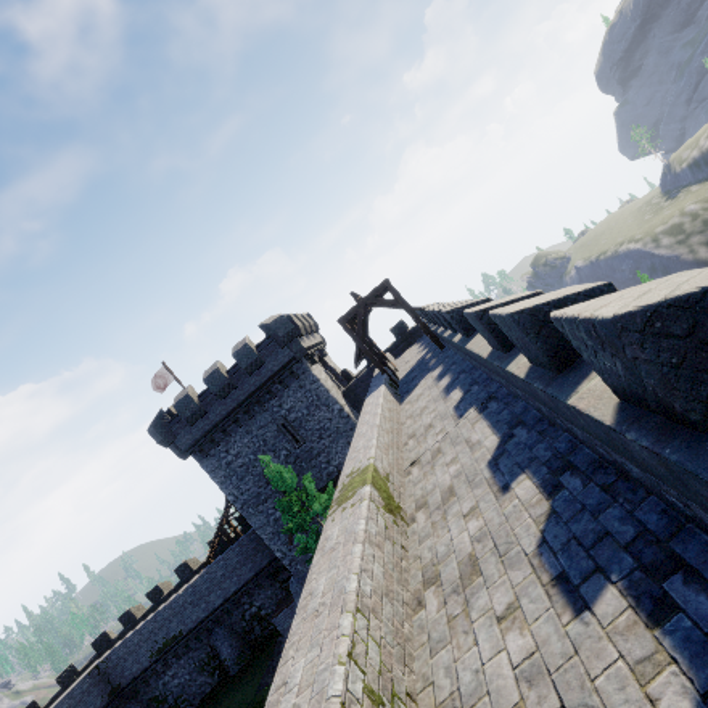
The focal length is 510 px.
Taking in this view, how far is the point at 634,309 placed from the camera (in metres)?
3.20

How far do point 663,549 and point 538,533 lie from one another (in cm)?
173

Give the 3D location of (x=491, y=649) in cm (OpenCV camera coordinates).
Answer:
(129, 271, 495)

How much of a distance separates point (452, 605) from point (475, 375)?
30.5ft

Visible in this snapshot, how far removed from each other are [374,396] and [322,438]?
16801 millimetres

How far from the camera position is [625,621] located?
4040mm

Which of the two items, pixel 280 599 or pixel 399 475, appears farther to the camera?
pixel 280 599

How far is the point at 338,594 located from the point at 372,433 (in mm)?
7032

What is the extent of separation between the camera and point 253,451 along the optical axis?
118 ft

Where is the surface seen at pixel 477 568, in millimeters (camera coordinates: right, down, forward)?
(1498, 2555, 6347)

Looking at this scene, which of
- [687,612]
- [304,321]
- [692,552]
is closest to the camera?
[687,612]

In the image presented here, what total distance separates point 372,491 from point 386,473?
1.75m

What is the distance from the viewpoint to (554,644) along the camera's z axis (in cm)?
440

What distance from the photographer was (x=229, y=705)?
35.4m

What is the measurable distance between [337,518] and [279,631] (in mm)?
35754

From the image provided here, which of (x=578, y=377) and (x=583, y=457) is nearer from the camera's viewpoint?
(x=578, y=377)

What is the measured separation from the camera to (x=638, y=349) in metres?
3.22

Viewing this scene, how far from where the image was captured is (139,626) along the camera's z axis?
4104 centimetres

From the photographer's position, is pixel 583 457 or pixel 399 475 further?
pixel 399 475

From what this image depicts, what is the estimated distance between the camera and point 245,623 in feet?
134

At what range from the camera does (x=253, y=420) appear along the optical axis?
3569 centimetres

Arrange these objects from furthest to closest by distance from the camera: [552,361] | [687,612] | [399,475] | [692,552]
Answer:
[399,475] > [552,361] > [692,552] > [687,612]

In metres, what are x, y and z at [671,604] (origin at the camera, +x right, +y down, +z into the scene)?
(2.37, 1.85, 3.84)
